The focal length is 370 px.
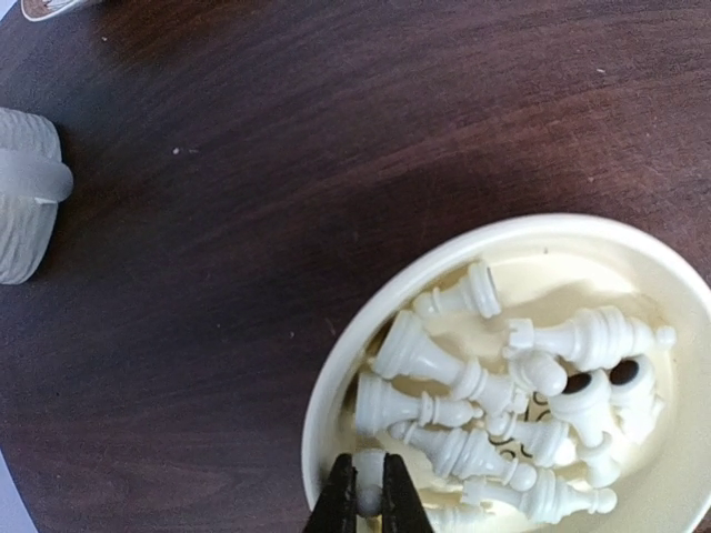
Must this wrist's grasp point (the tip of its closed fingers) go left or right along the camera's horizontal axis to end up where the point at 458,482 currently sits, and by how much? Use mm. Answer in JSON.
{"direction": "right", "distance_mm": 28}

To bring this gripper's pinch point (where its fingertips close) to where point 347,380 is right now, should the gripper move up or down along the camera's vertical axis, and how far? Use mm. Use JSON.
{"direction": "up", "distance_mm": 26}

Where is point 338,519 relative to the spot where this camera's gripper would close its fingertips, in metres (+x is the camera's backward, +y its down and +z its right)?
(0.030, -0.005, -0.006)

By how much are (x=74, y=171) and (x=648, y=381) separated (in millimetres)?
259

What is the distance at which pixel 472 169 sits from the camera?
0.381 ft

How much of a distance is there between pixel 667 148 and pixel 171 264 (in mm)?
198

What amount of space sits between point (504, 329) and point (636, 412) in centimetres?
5.1

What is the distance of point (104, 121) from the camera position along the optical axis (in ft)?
0.485

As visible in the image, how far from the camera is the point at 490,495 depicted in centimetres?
9.6

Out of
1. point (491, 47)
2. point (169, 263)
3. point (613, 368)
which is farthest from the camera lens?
point (169, 263)

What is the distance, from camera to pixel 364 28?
122mm

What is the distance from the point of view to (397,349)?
96 mm

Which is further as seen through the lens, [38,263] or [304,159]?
[38,263]

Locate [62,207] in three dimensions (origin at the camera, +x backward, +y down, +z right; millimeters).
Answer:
(-154, -38, -164)

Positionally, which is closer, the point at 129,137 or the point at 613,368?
the point at 613,368

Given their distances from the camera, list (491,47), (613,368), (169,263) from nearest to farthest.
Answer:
1. (613,368)
2. (491,47)
3. (169,263)

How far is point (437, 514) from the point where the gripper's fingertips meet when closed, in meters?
0.032

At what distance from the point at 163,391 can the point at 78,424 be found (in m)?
0.081

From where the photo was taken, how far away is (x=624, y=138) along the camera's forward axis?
0.344 feet

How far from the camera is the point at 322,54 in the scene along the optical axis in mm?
125

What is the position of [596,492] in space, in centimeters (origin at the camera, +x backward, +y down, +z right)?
(-9.0, 6.8, 7.3)

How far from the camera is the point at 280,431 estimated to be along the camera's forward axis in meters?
0.130

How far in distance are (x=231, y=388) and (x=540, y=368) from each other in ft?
0.358

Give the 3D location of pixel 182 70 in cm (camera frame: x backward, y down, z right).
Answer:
(-13.8, -9.4, -8.3)

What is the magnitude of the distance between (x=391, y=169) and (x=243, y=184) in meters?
0.055

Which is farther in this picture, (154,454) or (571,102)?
(154,454)

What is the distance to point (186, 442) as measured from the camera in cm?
13.9
